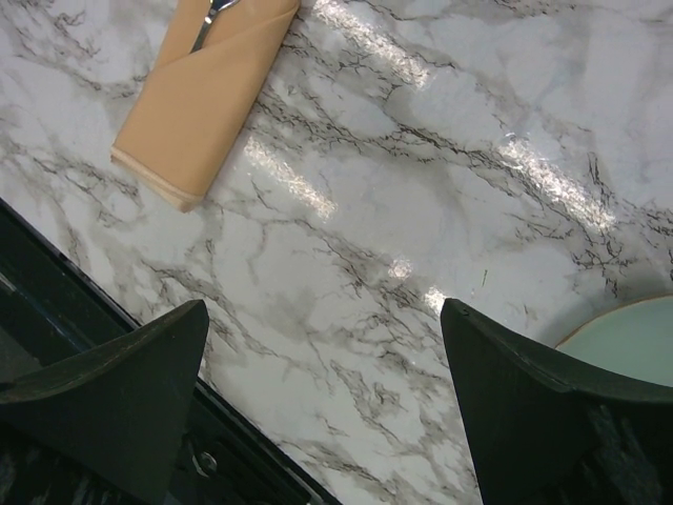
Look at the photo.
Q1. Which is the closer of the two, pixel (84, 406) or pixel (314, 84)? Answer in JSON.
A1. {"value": "pixel (84, 406)"}

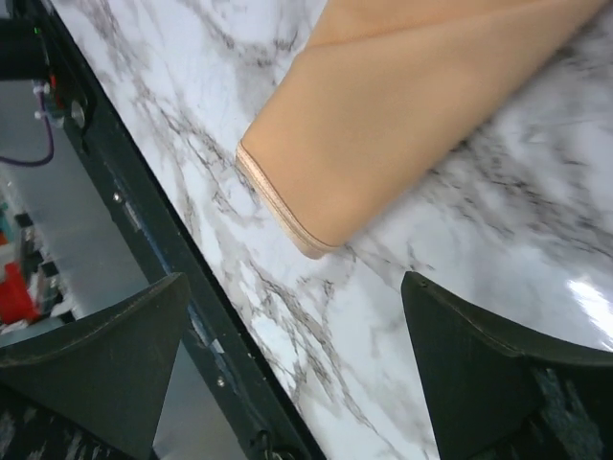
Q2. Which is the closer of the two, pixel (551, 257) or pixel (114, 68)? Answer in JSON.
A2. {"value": "pixel (551, 257)"}

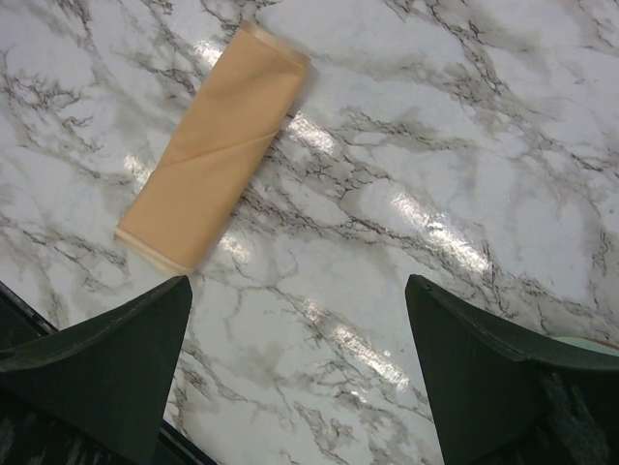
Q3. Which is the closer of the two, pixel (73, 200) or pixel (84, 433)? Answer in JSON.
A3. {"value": "pixel (84, 433)"}

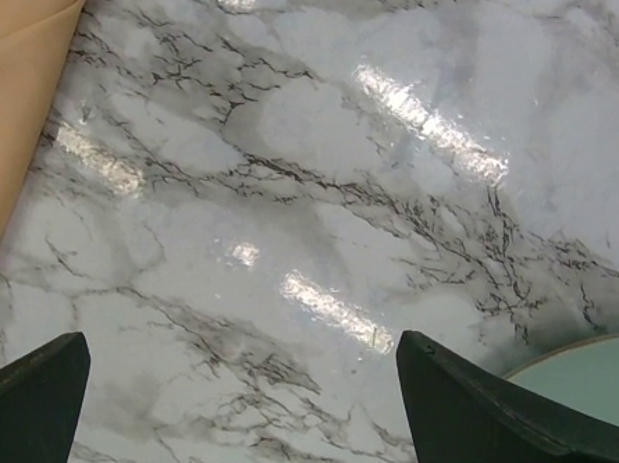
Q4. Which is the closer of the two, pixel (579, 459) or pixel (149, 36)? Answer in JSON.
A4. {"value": "pixel (579, 459)"}

